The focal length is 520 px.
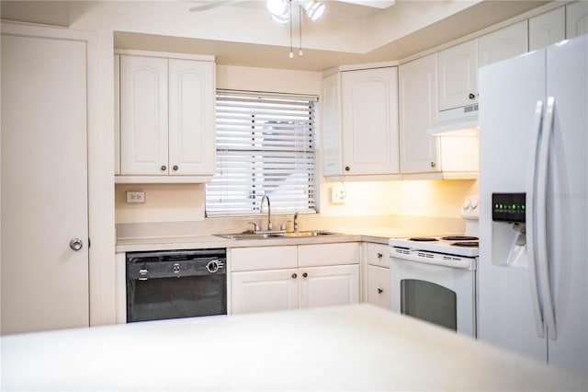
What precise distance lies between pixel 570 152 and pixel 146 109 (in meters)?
2.52

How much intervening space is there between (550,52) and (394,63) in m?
1.81

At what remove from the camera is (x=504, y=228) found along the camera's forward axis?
7.80 feet

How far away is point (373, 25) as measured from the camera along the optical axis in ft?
11.7

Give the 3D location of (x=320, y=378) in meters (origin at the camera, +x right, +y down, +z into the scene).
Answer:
(0.04, 0.26, 0.76)

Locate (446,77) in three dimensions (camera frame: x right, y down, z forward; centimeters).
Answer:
(99, -77, 341)

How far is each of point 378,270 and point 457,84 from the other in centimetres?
131

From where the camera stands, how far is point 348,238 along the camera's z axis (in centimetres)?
362

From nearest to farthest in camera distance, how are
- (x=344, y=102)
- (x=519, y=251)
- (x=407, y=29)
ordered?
(x=519, y=251)
(x=407, y=29)
(x=344, y=102)

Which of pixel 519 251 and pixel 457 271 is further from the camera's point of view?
pixel 457 271

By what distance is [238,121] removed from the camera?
404cm

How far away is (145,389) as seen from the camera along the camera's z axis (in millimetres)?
730

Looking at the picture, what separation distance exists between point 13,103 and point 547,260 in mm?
2838

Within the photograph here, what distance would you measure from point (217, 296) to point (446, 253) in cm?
143

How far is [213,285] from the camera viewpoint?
3299 millimetres

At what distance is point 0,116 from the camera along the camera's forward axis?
2938mm

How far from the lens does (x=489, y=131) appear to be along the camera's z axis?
7.88 ft

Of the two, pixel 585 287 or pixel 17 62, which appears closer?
pixel 585 287

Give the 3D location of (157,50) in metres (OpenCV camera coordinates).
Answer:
(-0.91, -0.97, 3.48)

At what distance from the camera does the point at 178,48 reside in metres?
3.46

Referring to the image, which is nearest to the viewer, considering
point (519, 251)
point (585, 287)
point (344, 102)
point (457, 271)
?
point (585, 287)

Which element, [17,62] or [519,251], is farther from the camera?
[17,62]

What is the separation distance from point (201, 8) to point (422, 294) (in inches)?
77.7
